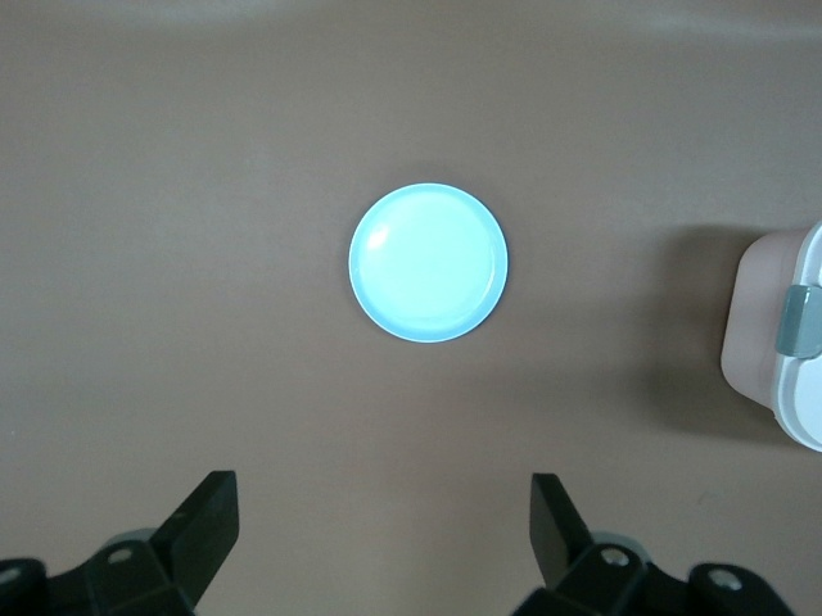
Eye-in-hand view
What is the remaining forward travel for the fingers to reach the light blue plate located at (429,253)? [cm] 43.9 cm or so.
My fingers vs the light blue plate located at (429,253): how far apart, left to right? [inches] That's 1.1 in to the right.
